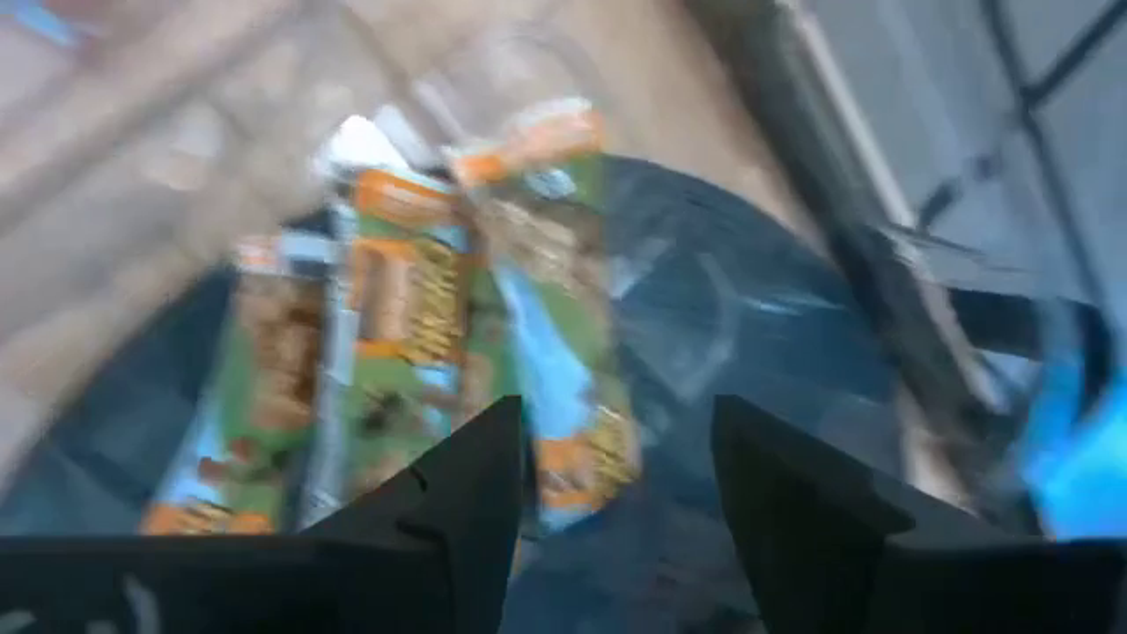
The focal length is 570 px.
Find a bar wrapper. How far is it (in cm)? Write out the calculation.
Position in the image: (233, 481)
Edge pixels: (212, 377), (318, 414)
Apparent span = √((318 - 212)² + (414 - 377)²) = 112 px
Real span ≈ 2.7 cm
Depth = focal length · real span / apparent span = 570 · 2.7 / 112 = 13.7 cm
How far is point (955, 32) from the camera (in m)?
0.252
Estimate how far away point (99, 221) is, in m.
0.147
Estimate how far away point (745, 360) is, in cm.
22.9
